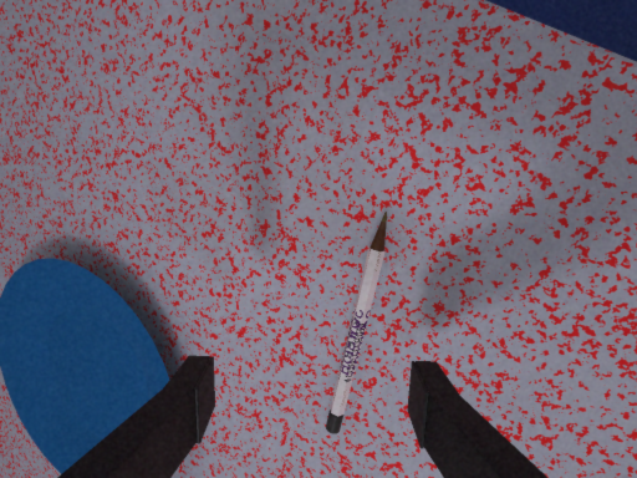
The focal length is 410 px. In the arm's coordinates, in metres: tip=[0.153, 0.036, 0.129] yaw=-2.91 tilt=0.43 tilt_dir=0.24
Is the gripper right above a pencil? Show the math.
Pencil: pixel (357, 328)
Where the gripper would land: (352, 335)
Gap right in the picture ≈ 0.002 m
Gap up in the picture ≈ 0.006 m
Picture right, in the arm's axes = (cos(yaw), sin(yaw)) = (cos(-2.91), sin(-2.91)) = (-0.973, -0.230)
Picture up, in the arm's axes = (-sin(yaw), cos(yaw)) = (0.230, -0.973)
Move = gap right × picture right + gap up × picture up = 0.002 × (-0.973, -0.230) + 0.006 × (0.230, -0.973) = (-0.001, -0.006) m
New position = tip + move = (0.153, 0.036) + (-0.001, -0.006) = (0.152, 0.030) m
Distance to move = √((-0.001)² + (-0.006)²) = 0.006 m
Lined up (within 0.02 m)? 0.006 < 0.02, so yes
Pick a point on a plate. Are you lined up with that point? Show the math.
Plate: pixel (72, 357)
Where the gripper would land: (352, 335)
Gap right in the picture ≈ -0.237 m
Gap up in the picture ≈ -0.074 m
Picture right, in the arm's axes = (cos(yaw), sin(yaw)) = (cos(-2.91), sin(-2.91)) = (-0.973, -0.230)
Picture up, in the arm's axes = (-sin(yaw), cos(yaw)) = (0.230, -0.973)
Move = gap right × picture right + gap up × picture up = -0.237 × (-0.973, -0.230) + (-0.074) × (0.230, -0.973) = (0.214, 0.127) m
New position = tip + move = (0.153, 0.036) + (0.214, 0.127) = (0.367, 0.163) m
Distance to move = √(0.214² + 0.127²) = 0.249 m
Lined up (within 0.02 m)? 0.249 ≥ 0.02, so no
